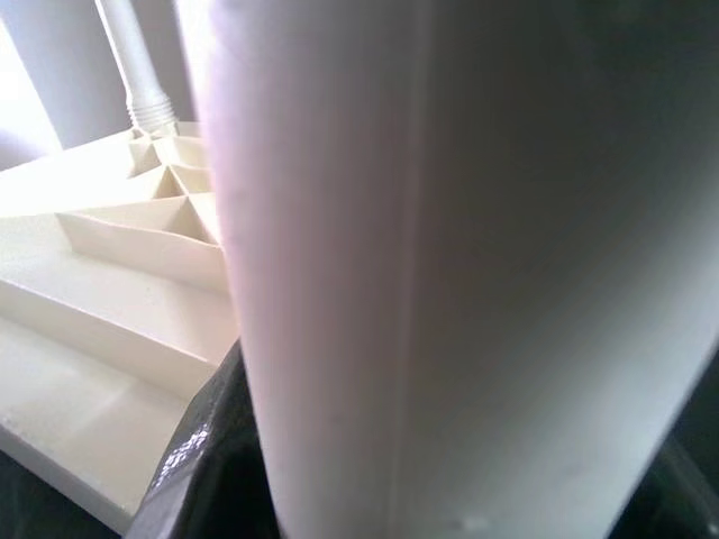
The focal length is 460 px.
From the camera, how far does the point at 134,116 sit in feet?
1.378

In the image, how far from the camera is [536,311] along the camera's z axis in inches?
1.92

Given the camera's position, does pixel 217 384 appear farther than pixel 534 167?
Yes

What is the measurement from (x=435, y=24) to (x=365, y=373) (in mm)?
37

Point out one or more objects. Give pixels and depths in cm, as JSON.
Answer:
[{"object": "white tube", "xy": [449, 270], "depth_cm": 4.7}]

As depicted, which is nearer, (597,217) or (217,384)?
(597,217)

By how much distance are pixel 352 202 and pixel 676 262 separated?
0.120ft

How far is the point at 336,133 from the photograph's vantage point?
1.80 inches

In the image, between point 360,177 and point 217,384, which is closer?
point 360,177

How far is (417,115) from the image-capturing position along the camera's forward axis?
43mm

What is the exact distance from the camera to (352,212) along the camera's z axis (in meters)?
0.048

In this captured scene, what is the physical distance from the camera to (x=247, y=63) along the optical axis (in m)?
0.047

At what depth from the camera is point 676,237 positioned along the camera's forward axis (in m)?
0.049

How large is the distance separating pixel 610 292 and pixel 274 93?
0.042m

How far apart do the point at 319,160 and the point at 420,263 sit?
0.015m

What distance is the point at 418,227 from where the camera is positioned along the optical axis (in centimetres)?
4.6

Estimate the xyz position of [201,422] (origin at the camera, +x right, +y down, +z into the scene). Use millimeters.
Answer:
(-22, 22, 62)

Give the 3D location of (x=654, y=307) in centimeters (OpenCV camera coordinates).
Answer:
(3.4, 0.5, 5.2)
